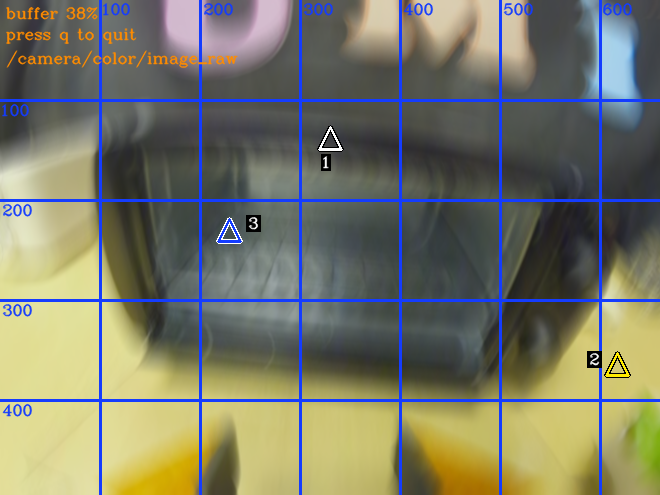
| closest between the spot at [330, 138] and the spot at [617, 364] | the spot at [330, 138] |
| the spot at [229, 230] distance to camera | 0.411 m |
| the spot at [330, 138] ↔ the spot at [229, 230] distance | 0.260 m |
